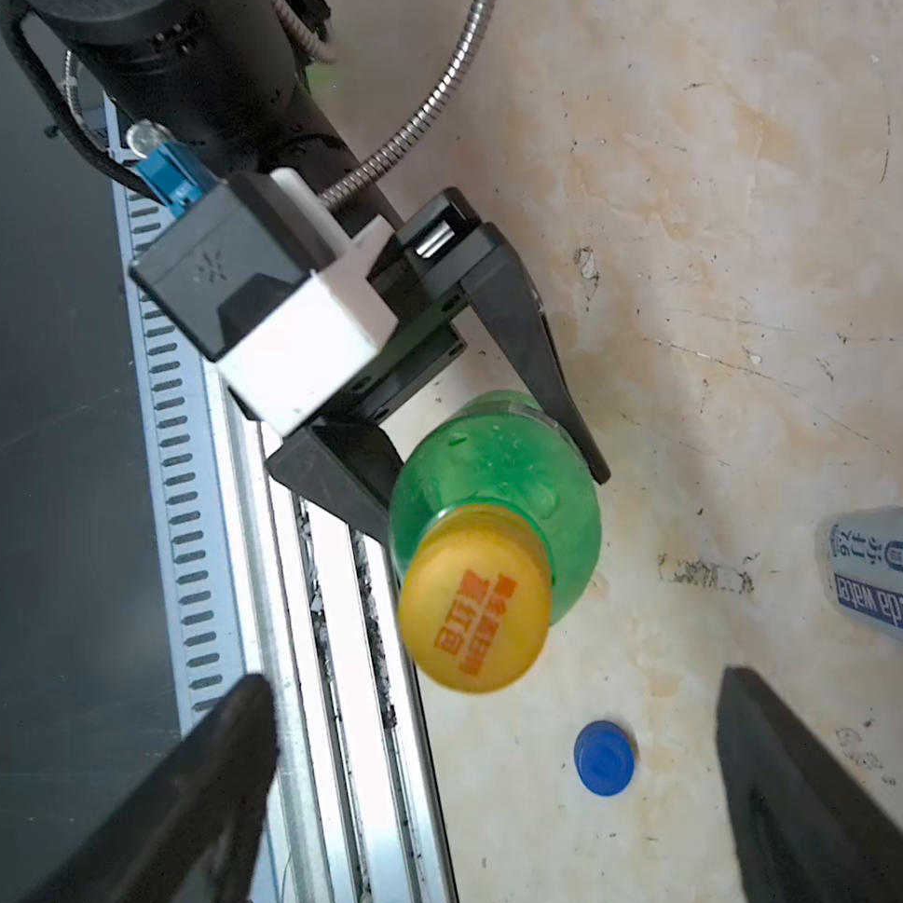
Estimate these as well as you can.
**If depth keying removed only the more distant of the yellow cap seen at column 476, row 609 and the blue cap seen at column 602, row 759, would the blue cap seen at column 602, row 759 disappear from the picture?
(A) no (B) yes**
(B) yes

**A caption banner slides in from one edge of the photo. From which edge, top or bottom, must it come to cover the blue cap seen at column 602, row 759 before the yellow cap seen at column 476, row 609?
(A) top (B) bottom**
(B) bottom

**If an ultrasonic sensor beside the lens pinged both, which echo would return first: the yellow cap seen at column 476, row 609 or the blue cap seen at column 602, row 759?
(A) the blue cap (B) the yellow cap**
(B) the yellow cap

**If a banner gradually covered the image from the top down, which of the yellow cap seen at column 476, row 609 or the blue cap seen at column 602, row 759 would be hidden first?
(A) the blue cap (B) the yellow cap**
(B) the yellow cap

